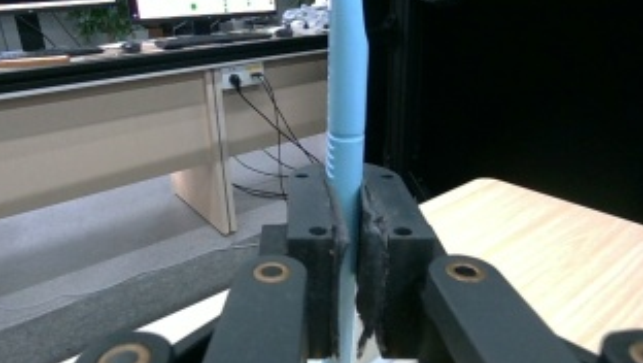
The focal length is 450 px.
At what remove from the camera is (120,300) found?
1543mm

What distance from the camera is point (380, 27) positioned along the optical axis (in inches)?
52.67

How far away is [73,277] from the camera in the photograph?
1670 mm

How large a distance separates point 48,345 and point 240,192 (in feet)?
3.468

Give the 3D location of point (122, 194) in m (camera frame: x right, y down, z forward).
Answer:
(-1.049, 0.070, 2.316)

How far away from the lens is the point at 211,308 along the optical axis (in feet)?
1.421

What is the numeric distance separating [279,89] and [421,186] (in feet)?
2.134

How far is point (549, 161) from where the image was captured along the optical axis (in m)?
1.154

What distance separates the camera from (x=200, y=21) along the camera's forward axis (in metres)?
1.744

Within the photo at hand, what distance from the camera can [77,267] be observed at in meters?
1.735

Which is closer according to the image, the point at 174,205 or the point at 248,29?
the point at 248,29

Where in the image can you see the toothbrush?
(345, 54)

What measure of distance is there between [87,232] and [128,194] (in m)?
0.373

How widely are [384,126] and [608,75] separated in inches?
26.72

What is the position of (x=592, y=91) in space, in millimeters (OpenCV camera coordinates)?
(612, -204, 1024)

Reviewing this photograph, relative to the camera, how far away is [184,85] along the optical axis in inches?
60.32

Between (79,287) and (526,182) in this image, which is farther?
(79,287)

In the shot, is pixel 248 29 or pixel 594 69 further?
pixel 248 29
